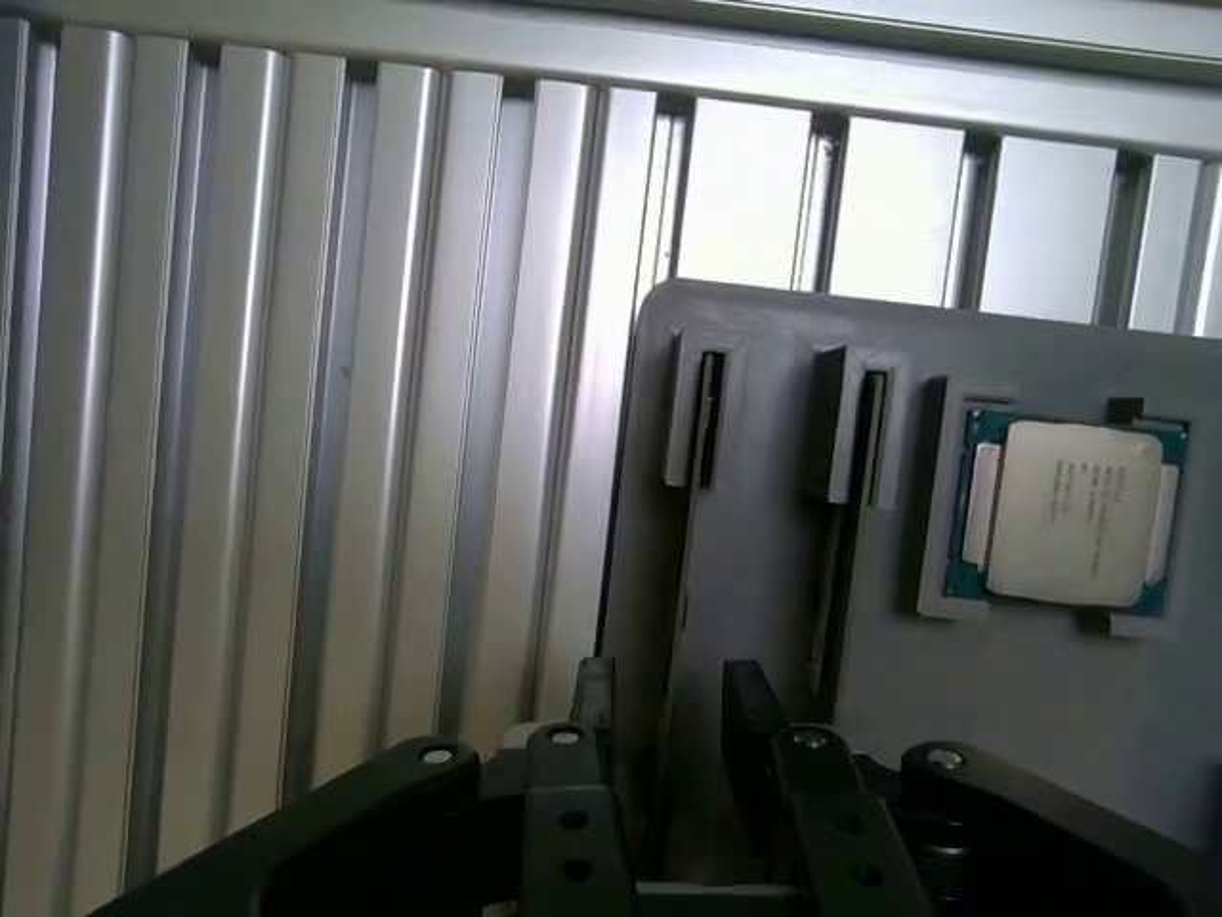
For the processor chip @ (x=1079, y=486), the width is 0.04 m.
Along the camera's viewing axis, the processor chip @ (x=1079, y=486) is 0.17 m out.
